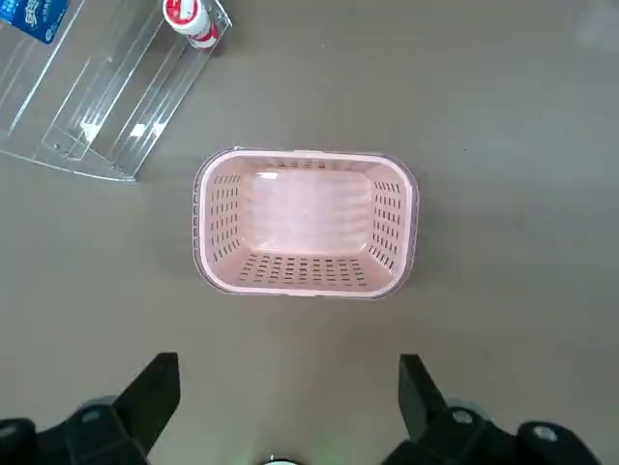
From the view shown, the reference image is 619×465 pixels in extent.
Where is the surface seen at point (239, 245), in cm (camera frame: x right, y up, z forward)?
(-12.6, -1.3, 65.9)

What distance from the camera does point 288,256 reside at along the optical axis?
670 mm

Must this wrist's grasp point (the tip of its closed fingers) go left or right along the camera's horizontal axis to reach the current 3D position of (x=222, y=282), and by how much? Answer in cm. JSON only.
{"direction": "left", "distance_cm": 11.3}

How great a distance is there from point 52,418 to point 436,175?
879 millimetres

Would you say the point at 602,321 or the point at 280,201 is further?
the point at 602,321

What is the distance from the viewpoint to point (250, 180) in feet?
2.154

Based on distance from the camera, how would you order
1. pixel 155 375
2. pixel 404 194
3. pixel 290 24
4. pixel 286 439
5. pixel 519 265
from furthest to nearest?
1. pixel 286 439
2. pixel 519 265
3. pixel 290 24
4. pixel 404 194
5. pixel 155 375

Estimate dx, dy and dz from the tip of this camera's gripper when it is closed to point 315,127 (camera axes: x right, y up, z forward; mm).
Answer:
(16, 242, 495)

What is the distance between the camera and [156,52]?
2.032ft

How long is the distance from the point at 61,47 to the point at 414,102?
1.960 feet

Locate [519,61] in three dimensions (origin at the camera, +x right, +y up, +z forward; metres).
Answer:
(0.357, 0.301, 0.635)

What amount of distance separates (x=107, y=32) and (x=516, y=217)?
2.544ft

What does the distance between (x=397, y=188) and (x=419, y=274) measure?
0.238 metres

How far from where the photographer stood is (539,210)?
68.1cm

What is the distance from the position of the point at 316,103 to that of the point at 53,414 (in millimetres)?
787

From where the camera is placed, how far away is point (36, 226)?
67.4 cm

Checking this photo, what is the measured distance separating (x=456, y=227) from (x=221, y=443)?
2.059 feet

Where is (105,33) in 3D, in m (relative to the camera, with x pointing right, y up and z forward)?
(-0.338, 0.336, 0.612)

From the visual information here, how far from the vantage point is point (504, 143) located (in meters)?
0.659

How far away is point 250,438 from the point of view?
0.755 metres

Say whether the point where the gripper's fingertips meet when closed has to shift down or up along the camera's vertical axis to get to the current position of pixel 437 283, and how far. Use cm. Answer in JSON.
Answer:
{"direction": "down", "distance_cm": 3.5}

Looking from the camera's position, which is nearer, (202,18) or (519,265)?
(202,18)

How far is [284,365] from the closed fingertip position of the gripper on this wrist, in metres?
0.607

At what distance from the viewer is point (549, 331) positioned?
0.723 m

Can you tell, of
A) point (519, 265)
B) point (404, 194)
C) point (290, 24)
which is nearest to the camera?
point (404, 194)

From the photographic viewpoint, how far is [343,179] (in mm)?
659

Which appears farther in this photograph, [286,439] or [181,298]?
[286,439]
